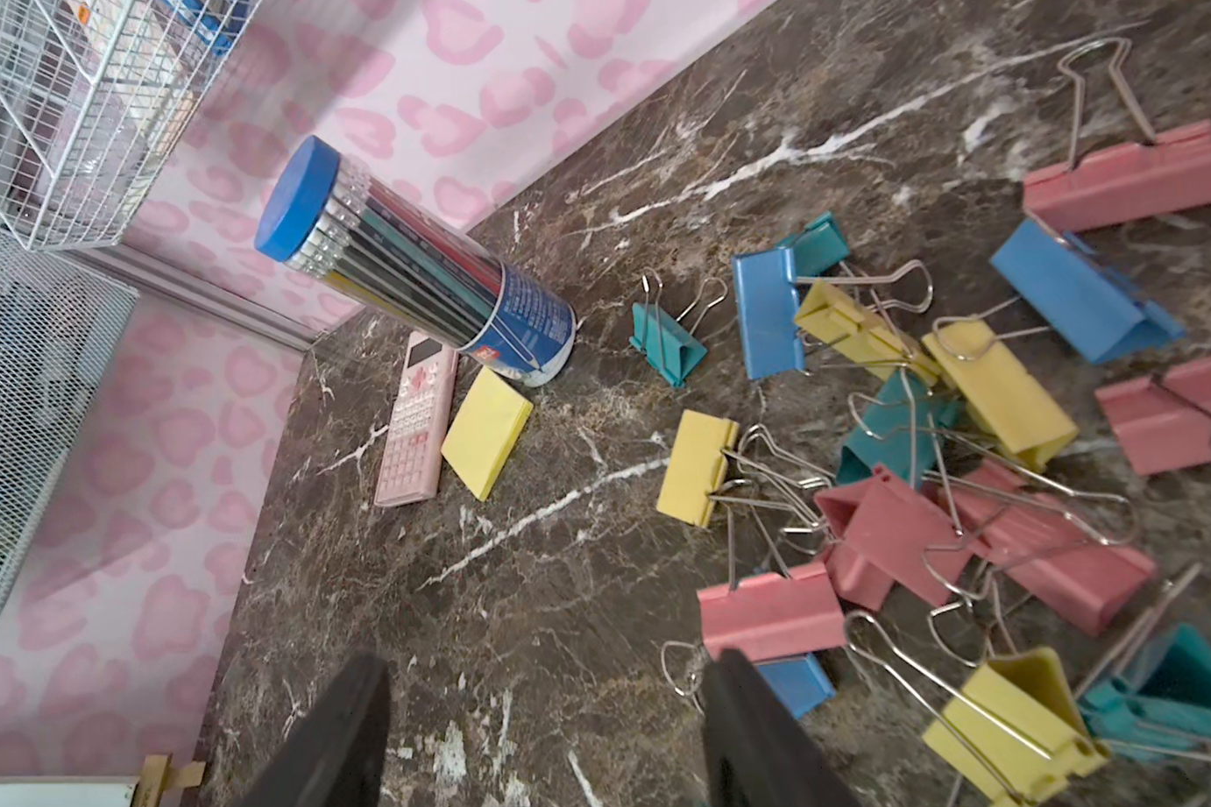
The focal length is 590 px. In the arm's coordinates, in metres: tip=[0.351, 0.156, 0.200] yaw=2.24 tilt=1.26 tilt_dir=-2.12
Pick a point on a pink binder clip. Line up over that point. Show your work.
Pink binder clip: at (1134, 180)
Going straight down, the gripper lands at: (946, 764)
Gap right in the picture ≈ 0.123 m
Gap up in the picture ≈ 0.151 m
Picture right, in the arm's axes = (cos(yaw), sin(yaw)) = (cos(2.24), sin(2.24)) = (-0.620, 0.784)
Picture up, in the arm's axes = (-sin(yaw), cos(yaw)) = (-0.784, -0.620)
Move = gap right × picture right + gap up × picture up = 0.123 × (-0.620, 0.784) + 0.151 × (-0.784, -0.620) = (-0.195, 0.003) m
Target = tip + move = (0.351, 0.156) + (-0.195, 0.003) = (0.156, 0.159) m
Length of the move = √((-0.195)² + 0.003²) = 0.195 m
Already lined up (within 0.02 m)? 0.195 ≥ 0.02, so no
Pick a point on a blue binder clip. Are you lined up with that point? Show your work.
Blue binder clip: at (1087, 300)
Going straight down, the gripper lands at: (946, 764)
Gap right in the picture ≈ 0.095 m
Gap up in the picture ≈ 0.116 m
Picture right, in the arm's axes = (cos(yaw), sin(yaw)) = (cos(2.24), sin(2.24)) = (-0.620, 0.784)
Picture up, in the arm's axes = (-sin(yaw), cos(yaw)) = (-0.784, -0.620)
Move = gap right × picture right + gap up × picture up = 0.095 × (-0.620, 0.784) + 0.116 × (-0.784, -0.620) = (-0.150, 0.003) m
Target = tip + move = (0.351, 0.156) + (-0.150, 0.003) = (0.201, 0.159) m
Length of the move = √((-0.150)² + 0.003²) = 0.150 m
Lined up (within 0.02 m)? 0.150 ≥ 0.02, so no
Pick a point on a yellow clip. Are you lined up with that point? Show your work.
Yellow clip: at (1017, 413)
Going straight down, the gripper lands at: (946, 764)
Gap right in the picture ≈ 0.064 m
Gap up in the picture ≈ 0.088 m
Picture right, in the arm's axes = (cos(yaw), sin(yaw)) = (cos(2.24), sin(2.24)) = (-0.620, 0.784)
Picture up, in the arm's axes = (-sin(yaw), cos(yaw)) = (-0.784, -0.620)
Move = gap right × picture right + gap up × picture up = 0.064 × (-0.620, 0.784) + 0.088 × (-0.784, -0.620) = (-0.109, -0.004) m
Target = tip + move = (0.351, 0.156) + (-0.109, -0.004) = (0.242, 0.152) m
Length of the move = √((-0.109)² + (-0.004)²) = 0.109 m
Lined up (within 0.02 m)? 0.109 ≥ 0.02, so no
